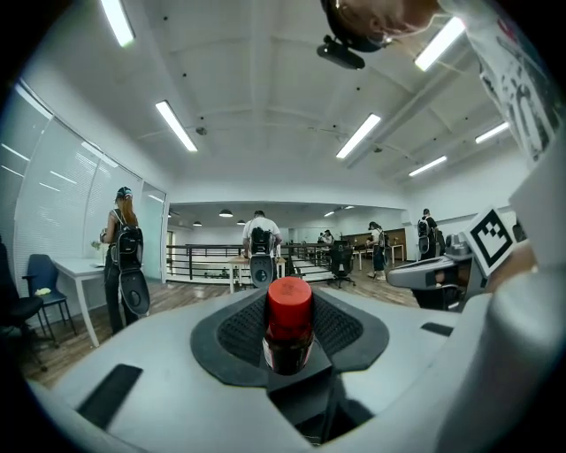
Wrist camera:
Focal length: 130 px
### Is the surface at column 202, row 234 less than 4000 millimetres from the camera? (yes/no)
No

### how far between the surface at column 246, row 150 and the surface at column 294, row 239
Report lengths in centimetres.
Close to 378.1 centimetres.

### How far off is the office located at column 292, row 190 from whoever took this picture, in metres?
About 3.644 metres.

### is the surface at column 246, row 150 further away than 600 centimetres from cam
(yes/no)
No

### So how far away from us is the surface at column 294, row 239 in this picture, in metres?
Close to 5.599 metres.

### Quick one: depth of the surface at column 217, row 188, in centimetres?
About 332.7 centimetres from the camera.

